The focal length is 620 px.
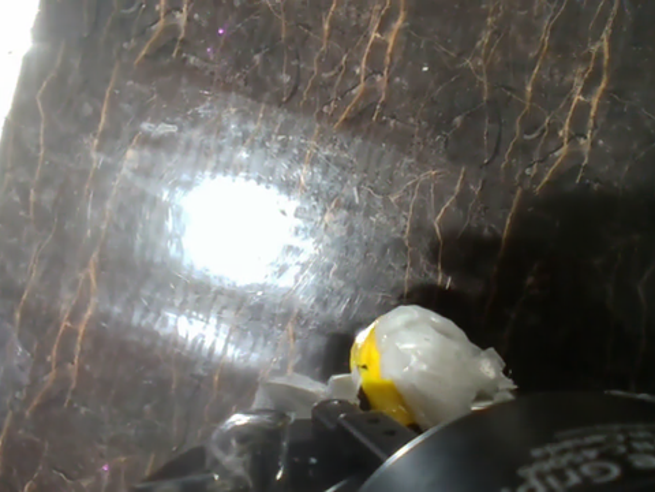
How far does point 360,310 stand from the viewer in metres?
0.43

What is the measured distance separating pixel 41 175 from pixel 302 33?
0.21 m

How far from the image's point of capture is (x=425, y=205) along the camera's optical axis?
43.4cm

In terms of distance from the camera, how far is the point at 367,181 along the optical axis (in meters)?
0.43

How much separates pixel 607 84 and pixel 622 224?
0.10 m

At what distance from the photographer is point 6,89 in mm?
432

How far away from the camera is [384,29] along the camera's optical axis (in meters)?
0.43

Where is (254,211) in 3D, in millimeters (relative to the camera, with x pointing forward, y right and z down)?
(433, -51, -25)

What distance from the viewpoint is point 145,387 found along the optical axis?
17.01 inches

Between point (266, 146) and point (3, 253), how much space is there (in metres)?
0.20

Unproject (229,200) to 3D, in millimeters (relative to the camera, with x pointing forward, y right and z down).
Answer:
(433, -69, -32)

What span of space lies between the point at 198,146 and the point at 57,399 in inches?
8.02

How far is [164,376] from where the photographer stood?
432 mm

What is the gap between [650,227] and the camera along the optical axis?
0.44 m

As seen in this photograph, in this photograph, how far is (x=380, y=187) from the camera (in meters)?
0.43

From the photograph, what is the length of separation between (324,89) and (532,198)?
0.16 metres

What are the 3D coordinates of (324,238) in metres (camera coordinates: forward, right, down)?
(0.434, -0.002, -0.005)

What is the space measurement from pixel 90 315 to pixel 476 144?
296 mm
